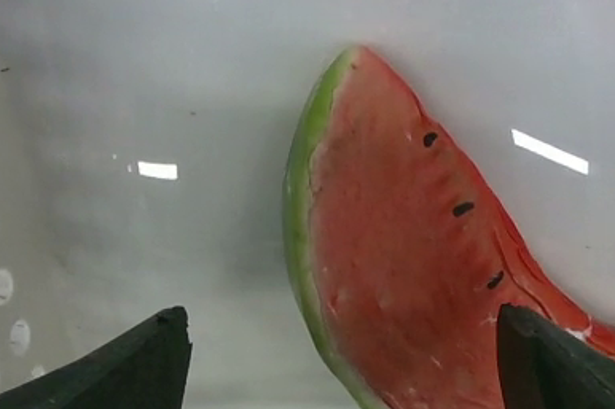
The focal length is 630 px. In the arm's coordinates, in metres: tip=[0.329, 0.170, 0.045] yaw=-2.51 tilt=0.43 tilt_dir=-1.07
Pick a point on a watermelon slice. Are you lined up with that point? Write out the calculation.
Watermelon slice: pixel (408, 255)
Going straight down, the gripper lands at: (345, 321)
Error right in the picture ≈ 0.015 m
Error up in the picture ≈ 0.016 m
Picture right, in the arm's axes = (cos(yaw), sin(yaw)) = (cos(-2.51), sin(-2.51)) = (-0.807, -0.590)
Picture up, in the arm's axes = (-sin(yaw), cos(yaw)) = (0.590, -0.807)
Move = error right · picture right + error up · picture up = 0.015 · (-0.807, -0.590) + 0.016 · (0.590, -0.807) = (-0.003, -0.022) m
Target = tip + move = (0.329, 0.170) + (-0.003, -0.022) = (0.326, 0.148) m
Distance to move = √((-0.003)² + (-0.022)²) = 0.022 m
Lined up (within 0.02 m)? 0.022 ≥ 0.02, so no
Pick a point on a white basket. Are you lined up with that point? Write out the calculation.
White basket: pixel (72, 144)
Going straight down, the gripper lands at: (345, 321)
Error right in the picture ≈ -0.065 m
Error up in the picture ≈ 0.039 m
Picture right, in the arm's axes = (cos(yaw), sin(yaw)) = (cos(-2.51), sin(-2.51)) = (-0.807, -0.590)
Picture up, in the arm's axes = (-sin(yaw), cos(yaw)) = (0.590, -0.807)
Move = error right · picture right + error up · picture up = -0.065 · (-0.807, -0.590) + 0.039 · (0.590, -0.807) = (0.075, 0.007) m
Target = tip + move = (0.329, 0.170) + (0.075, 0.007) = (0.404, 0.177) m
Distance to move = √(0.075² + 0.007²) = 0.075 m
Lined up (within 0.02 m)? 0.075 ≥ 0.02, so no
